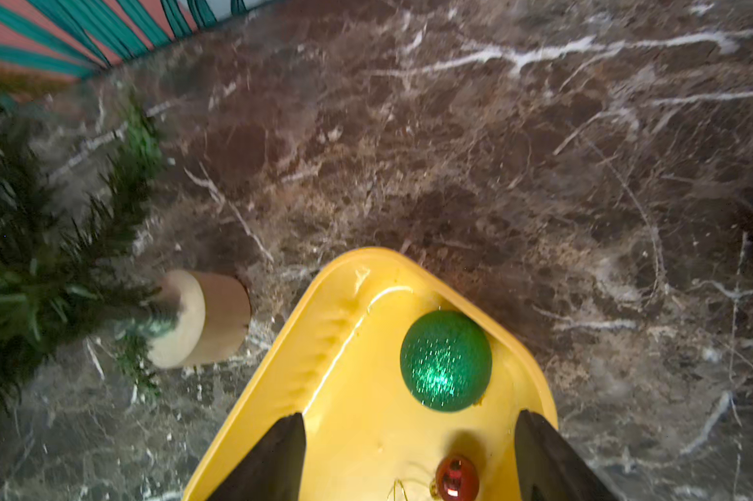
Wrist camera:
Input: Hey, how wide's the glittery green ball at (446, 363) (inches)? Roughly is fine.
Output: 2in.
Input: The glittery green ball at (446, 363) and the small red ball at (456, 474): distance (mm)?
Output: 73mm.
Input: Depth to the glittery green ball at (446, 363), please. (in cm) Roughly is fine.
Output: 19cm.
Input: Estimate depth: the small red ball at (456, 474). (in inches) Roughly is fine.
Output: 8in.
